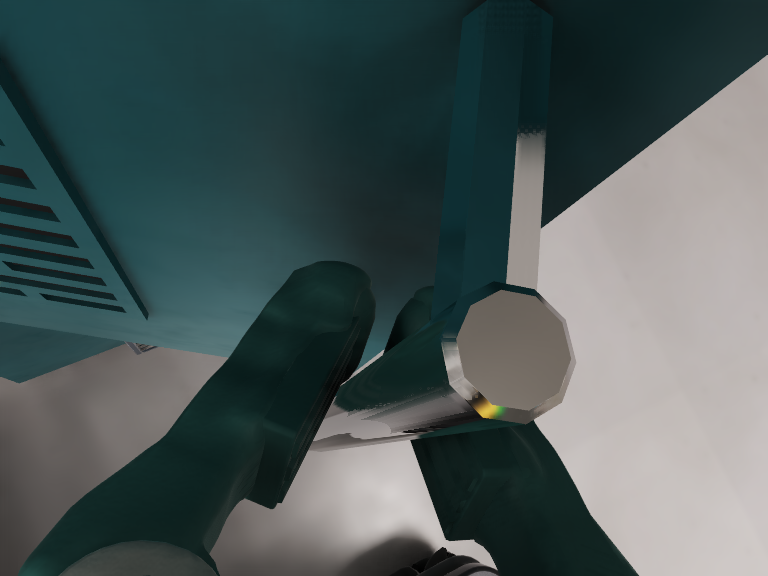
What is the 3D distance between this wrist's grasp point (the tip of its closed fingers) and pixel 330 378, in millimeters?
28

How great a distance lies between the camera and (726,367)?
4.033ft

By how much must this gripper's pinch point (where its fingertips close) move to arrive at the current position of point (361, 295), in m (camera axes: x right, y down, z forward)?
(-0.003, -0.005, -0.014)

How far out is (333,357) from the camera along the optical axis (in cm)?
9.8

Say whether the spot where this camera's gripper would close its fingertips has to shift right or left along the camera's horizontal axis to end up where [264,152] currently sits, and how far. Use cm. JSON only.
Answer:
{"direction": "left", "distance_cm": 1.9}

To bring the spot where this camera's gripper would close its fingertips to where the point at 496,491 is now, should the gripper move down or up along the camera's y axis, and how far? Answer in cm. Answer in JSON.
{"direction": "down", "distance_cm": 2.2}

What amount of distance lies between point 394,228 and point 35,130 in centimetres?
6.6

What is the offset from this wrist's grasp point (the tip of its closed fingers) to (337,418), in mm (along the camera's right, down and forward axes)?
(-7, 16, -15)

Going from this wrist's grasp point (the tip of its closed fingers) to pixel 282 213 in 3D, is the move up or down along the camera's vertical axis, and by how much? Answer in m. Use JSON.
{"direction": "up", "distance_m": 0.021}

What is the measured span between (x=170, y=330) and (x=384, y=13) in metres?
0.22

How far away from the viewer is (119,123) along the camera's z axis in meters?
0.10

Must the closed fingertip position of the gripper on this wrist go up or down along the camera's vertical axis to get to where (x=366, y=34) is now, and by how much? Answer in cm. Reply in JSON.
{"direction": "up", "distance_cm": 3.6}

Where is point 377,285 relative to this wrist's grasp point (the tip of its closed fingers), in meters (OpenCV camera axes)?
(-0.001, -0.007, 0.049)

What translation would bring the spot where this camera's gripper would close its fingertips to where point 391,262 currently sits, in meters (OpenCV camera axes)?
(0.003, -0.012, 0.030)

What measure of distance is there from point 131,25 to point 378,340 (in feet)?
0.56

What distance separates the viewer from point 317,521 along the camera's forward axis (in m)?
1.00

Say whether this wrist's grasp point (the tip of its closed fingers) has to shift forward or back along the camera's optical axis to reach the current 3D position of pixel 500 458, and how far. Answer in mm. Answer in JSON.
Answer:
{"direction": "back", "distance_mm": 33}

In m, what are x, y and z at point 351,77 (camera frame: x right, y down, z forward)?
(-0.004, -0.027, 0.084)

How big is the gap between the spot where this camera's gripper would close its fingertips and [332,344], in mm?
24

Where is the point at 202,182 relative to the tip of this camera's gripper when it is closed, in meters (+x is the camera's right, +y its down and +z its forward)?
(-0.033, -0.026, -0.001)
